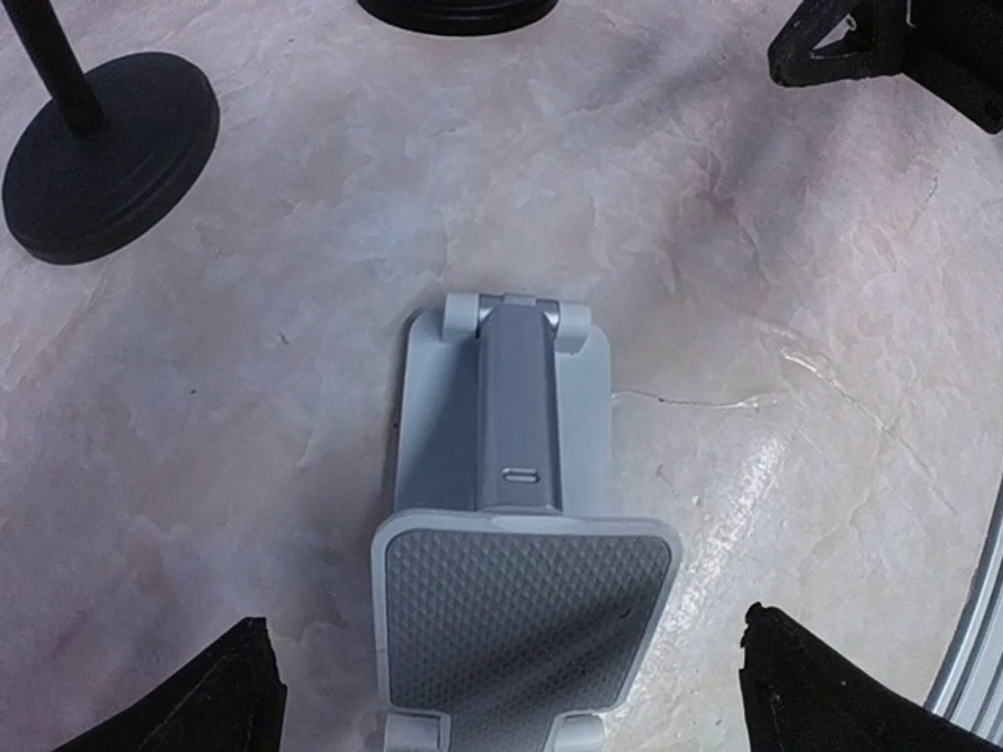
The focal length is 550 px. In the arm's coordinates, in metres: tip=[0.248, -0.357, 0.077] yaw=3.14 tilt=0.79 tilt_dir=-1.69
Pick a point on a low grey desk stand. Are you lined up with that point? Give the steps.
Low grey desk stand: at (521, 596)
Where the gripper would land if lowered straight down: (499, 636)
Gap right in the picture ~ 0.004 m
Gap up in the picture ~ 0.009 m
Picture right, in the arm's axes = (cos(yaw), sin(yaw)) = (cos(3.14), sin(3.14)) = (-1.000, 0.002)
Picture up, in the arm's axes = (-sin(yaw), cos(yaw)) = (-0.002, -1.000)
Move = gap right * picture right + gap up * picture up = 0.004 * (-1.000, 0.002) + 0.009 * (-0.002, -1.000) = (-0.004, -0.009) m
New position = tip + move = (0.248, -0.357) + (-0.004, -0.009) = (0.244, -0.366) m
Length of the move = sqrt((-0.004)**2 + (-0.009)**2) = 0.010 m
Lined up (within 0.02 m)? 0.010 < 0.02, so yes
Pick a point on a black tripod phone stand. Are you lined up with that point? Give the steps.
Black tripod phone stand: at (119, 144)
Where the gripper would land if lowered straight down: (499, 636)
Gap right in the picture ~ -0.150 m
Gap up in the picture ~ 0.168 m
Picture right, in the arm's axes = (cos(yaw), sin(yaw)) = (cos(3.14), sin(3.14)) = (-1.000, 0.002)
Picture up, in the arm's axes = (-sin(yaw), cos(yaw)) = (-0.002, -1.000)
Move = gap right * picture right + gap up * picture up = -0.150 * (-1.000, 0.002) + 0.168 * (-0.002, -1.000) = (0.150, -0.168) m
New position = tip + move = (0.248, -0.357) + (0.150, -0.168) = (0.398, -0.525) m
Length of the move = sqrt(0.150**2 + (-0.168)**2) = 0.225 m
Lined up (within 0.02 m)? 0.225 >= 0.02, so no
